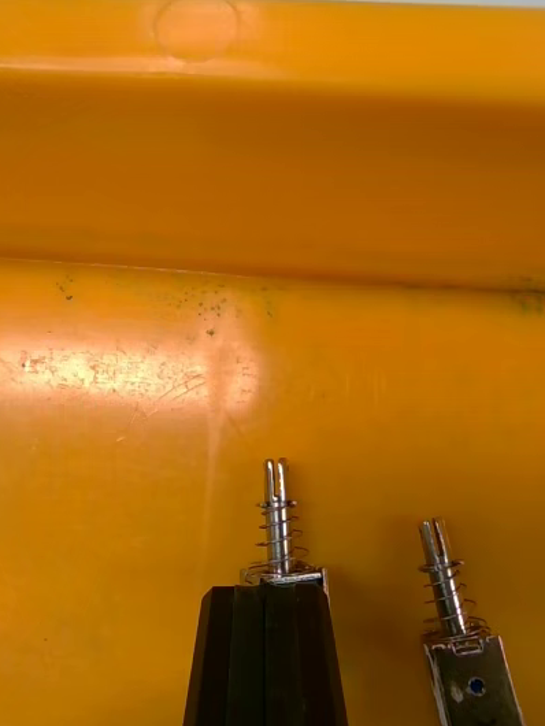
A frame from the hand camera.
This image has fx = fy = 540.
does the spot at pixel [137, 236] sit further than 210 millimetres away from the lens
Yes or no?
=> No
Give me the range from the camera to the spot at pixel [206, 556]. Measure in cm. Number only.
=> 12.4
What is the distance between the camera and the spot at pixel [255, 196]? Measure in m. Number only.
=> 0.100
